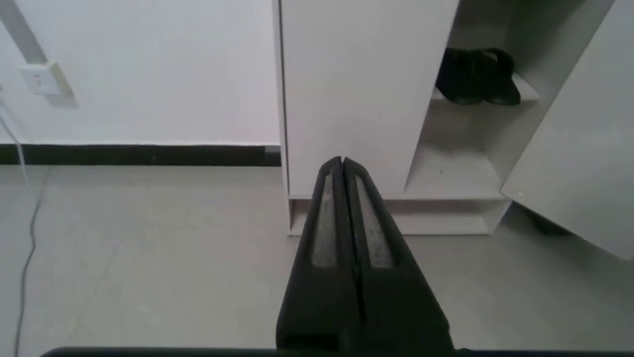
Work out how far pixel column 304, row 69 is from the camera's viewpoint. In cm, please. 47.2
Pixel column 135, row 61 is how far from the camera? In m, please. 0.723
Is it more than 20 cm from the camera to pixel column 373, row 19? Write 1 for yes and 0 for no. 1
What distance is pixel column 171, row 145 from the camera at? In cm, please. 86.6
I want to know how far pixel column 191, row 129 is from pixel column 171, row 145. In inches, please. 3.0
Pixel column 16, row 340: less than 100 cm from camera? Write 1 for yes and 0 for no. 1
